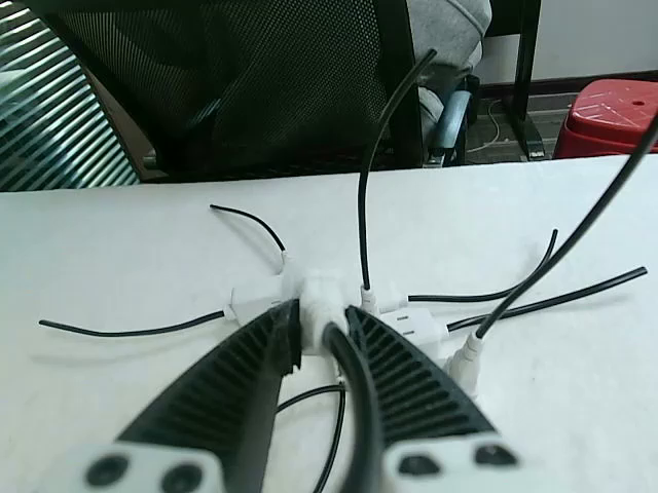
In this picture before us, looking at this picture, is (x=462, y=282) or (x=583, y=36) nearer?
(x=462, y=282)

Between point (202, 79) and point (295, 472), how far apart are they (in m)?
0.470

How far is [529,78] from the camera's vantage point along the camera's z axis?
1.448 m

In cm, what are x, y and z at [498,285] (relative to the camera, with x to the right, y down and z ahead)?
(11.9, 3.0, 31.9)

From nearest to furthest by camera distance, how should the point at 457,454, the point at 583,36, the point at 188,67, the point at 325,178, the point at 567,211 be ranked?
the point at 457,454, the point at 567,211, the point at 325,178, the point at 188,67, the point at 583,36

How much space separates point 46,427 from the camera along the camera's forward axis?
0.297m

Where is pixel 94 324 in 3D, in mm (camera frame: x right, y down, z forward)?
(-176, 64, 361)

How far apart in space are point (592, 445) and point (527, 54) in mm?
1420

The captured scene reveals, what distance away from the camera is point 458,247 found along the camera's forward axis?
0.353 m

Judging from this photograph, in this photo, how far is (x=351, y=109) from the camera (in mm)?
564

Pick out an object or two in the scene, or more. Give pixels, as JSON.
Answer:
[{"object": "white plug", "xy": [324, 292]}]

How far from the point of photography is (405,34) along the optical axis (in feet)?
1.568

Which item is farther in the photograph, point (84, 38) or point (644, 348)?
point (84, 38)

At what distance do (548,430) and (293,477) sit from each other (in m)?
0.134

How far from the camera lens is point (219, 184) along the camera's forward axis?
18.95 inches

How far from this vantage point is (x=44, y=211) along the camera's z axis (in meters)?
0.504

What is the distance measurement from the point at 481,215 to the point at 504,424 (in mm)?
177

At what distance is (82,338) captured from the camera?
1.153 ft
